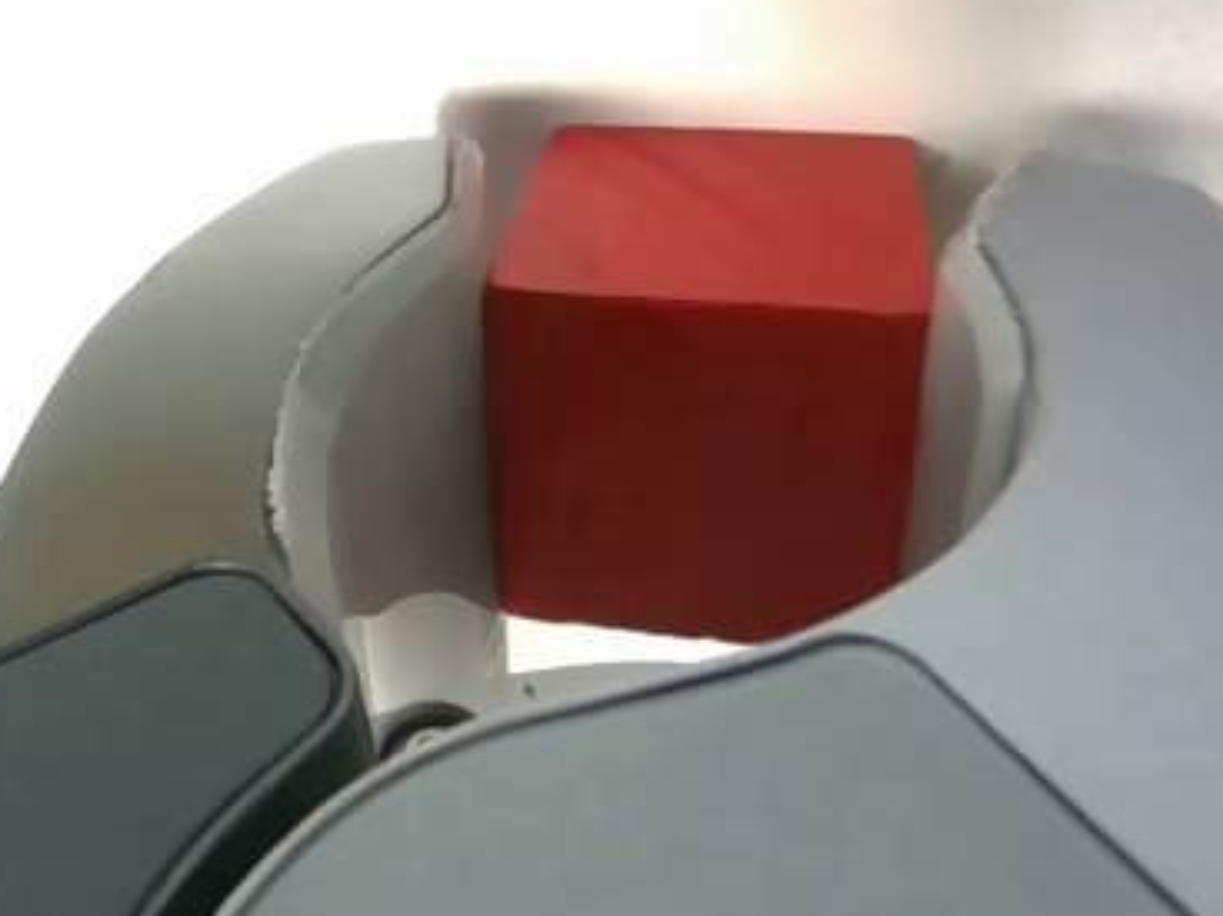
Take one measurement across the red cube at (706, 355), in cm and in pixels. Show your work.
Actual size: about 5.4 cm
Endpoints: (696, 633), (716, 127)
Size in the image = sqrt((716 - 696)^2 + (633 - 127)^2) = 506 px
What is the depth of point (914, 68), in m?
0.139
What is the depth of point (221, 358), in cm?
9.0
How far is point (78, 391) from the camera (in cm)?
8.9
